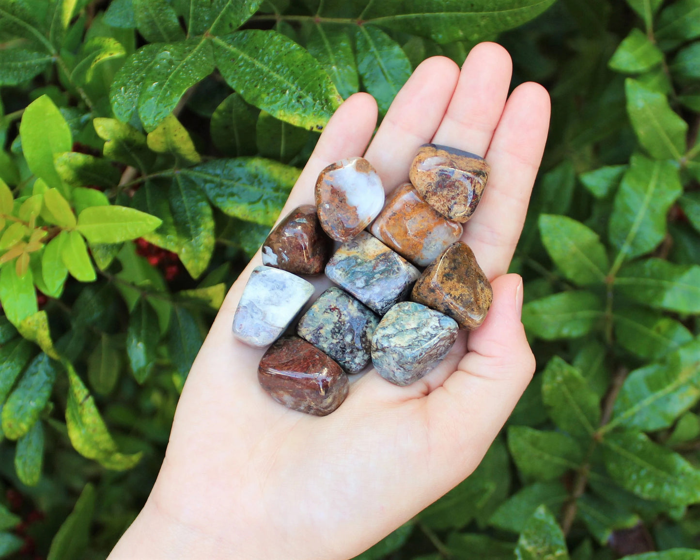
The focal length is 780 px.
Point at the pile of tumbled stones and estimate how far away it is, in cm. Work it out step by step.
Position in the image: (367, 278)
Edges: (262, 385), (483, 159)
Span in the image = √((483 - 262)² + (385 - 159)²) = 316 px
Actual span ≈ 9.9 cm
Distance from the camera = focal length · actual span / span in the image = 780 · 9.9 / 316 = 24.4 cm
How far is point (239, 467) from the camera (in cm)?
23.1
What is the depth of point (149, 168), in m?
0.24
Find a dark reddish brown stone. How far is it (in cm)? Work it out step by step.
Position in the image: (302, 377)
Edges: (263, 355), (343, 400)
Span in the image = √((343 - 263)² + (400 - 355)²) = 92 px
Actual span ≈ 2.8 cm
Distance from the camera = focal length · actual span / span in the image = 780 · 2.8 / 92 = 23.7 cm
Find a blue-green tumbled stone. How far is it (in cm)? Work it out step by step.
Position in the image: (411, 341)
Edges: (377, 369), (446, 315)
Span in the image = √((446 - 377)² + (369 - 315)²) = 88 px
Actual span ≈ 2.6 cm
Distance from the camera = focal length · actual span / span in the image = 780 · 2.6 / 88 = 23.0 cm
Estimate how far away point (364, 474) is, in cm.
21.7
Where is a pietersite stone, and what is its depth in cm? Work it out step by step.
Position in the image: (372, 272)
Edges: (333, 255), (410, 289)
Span in the image = √((410 - 333)² + (289 - 255)²) = 84 px
Actual span ≈ 2.7 cm
Distance from the camera = focal length · actual span / span in the image = 780 · 2.7 / 84 = 25.1 cm
